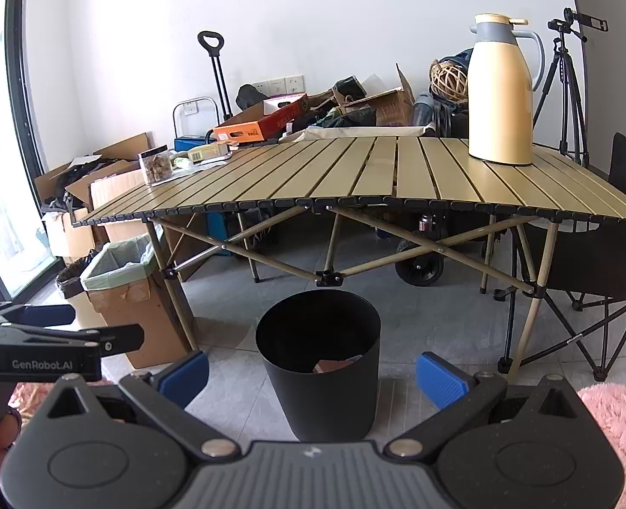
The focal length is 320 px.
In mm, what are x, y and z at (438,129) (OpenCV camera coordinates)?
(355, -362, 815)

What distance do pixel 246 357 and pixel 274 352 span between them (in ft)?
1.028

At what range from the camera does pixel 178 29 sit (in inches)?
51.29

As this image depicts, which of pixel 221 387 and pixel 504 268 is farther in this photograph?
pixel 504 268

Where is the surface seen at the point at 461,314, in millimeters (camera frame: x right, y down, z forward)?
(456, 177, 889)

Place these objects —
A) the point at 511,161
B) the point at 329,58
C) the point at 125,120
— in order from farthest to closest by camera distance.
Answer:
the point at 125,120 → the point at 329,58 → the point at 511,161

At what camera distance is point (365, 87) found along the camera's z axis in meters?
1.194

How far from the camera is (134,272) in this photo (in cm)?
70.6

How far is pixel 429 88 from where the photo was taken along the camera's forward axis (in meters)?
1.200

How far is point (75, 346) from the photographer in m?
0.123

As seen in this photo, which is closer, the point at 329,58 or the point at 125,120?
the point at 329,58

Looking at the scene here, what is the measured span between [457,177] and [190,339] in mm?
757

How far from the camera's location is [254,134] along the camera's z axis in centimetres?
101.3

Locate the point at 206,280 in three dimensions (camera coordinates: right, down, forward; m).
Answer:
(-0.439, 0.104, 1.268)

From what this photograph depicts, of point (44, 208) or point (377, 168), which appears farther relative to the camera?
point (44, 208)

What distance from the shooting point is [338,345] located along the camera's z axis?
678mm

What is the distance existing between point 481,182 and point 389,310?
597mm

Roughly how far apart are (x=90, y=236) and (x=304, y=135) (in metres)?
1.194

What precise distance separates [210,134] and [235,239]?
71.5 centimetres

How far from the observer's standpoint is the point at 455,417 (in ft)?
0.203

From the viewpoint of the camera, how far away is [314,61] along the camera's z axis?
4.255ft

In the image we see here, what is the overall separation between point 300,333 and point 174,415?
23.59 inches

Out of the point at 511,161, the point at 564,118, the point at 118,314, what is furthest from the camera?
the point at 564,118
